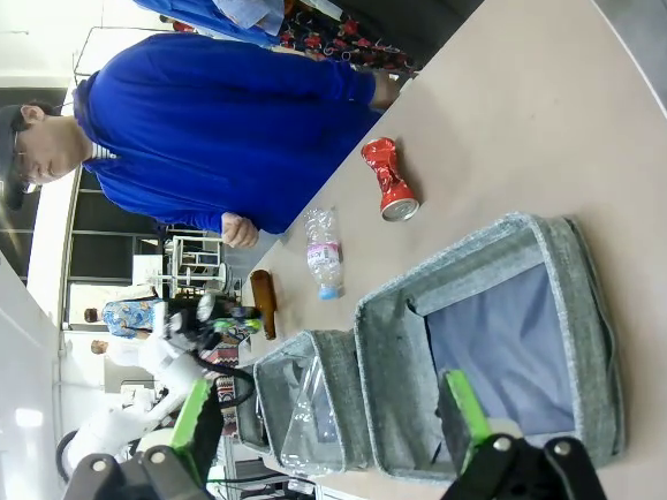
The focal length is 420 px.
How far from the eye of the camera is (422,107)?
21.58 inches

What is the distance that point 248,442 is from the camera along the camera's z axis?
101.3cm

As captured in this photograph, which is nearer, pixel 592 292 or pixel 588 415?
pixel 588 415

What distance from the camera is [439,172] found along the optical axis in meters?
0.514

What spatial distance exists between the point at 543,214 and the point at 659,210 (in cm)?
12.5

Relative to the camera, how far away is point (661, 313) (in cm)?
25.4

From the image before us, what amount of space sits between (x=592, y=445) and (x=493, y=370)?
0.168 m

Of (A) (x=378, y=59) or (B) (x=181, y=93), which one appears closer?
(B) (x=181, y=93)

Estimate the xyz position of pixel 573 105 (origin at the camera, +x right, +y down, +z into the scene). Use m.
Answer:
(0.229, -0.139, 0.336)

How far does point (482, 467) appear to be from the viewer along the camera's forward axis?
0.086 metres

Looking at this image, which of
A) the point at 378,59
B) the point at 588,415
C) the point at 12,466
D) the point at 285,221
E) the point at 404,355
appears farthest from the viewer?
the point at 12,466

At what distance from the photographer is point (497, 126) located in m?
0.427

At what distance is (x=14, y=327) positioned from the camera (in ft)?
10.633

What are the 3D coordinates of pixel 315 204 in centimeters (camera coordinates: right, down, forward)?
(-3.8, -9.5, 85.9)

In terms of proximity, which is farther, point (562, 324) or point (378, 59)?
point (378, 59)

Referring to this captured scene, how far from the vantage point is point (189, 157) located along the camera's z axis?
30.84 inches

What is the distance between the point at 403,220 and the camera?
0.580m

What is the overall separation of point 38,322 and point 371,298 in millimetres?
5145

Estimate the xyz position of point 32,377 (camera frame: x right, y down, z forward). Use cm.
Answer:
(-337.7, 140.9, 365.0)

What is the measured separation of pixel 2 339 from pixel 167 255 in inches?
106.19

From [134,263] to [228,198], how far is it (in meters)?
5.189

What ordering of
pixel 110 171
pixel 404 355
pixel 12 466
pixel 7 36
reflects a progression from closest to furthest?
pixel 404 355 < pixel 110 171 < pixel 12 466 < pixel 7 36

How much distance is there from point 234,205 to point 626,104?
805mm
